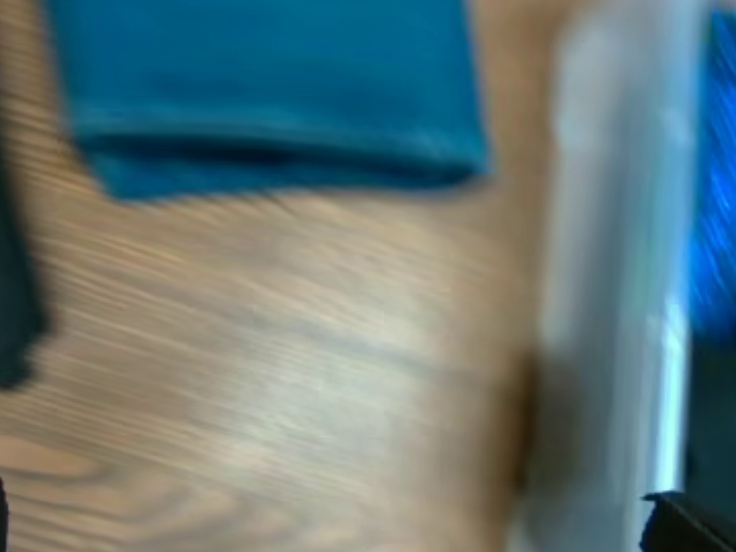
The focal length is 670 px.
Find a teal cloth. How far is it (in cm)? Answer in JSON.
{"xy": [268, 46], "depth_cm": 30.7}
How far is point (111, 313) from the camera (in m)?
0.327
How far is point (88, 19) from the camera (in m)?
0.294
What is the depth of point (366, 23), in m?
0.323
